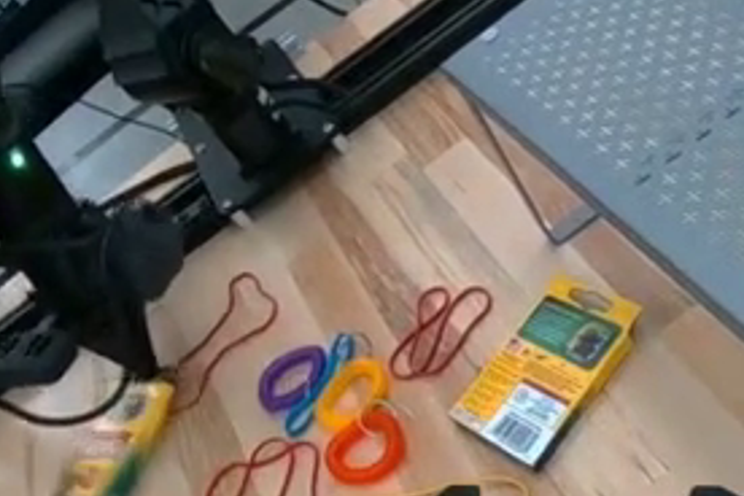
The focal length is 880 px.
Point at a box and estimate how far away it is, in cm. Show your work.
Position in the image: (540, 381)
Opposite edges: (491, 442), (608, 294)
Apparent span = √((608 − 491)² + (442 − 294)²) = 189 px
Real span ≈ 11.4 cm
Distance from the camera = focal length × real span ÷ apparent span = 880 × 11.4 ÷ 189 = 53.1 cm
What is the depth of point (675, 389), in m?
0.488
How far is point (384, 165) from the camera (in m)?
0.715
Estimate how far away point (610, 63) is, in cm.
42.0
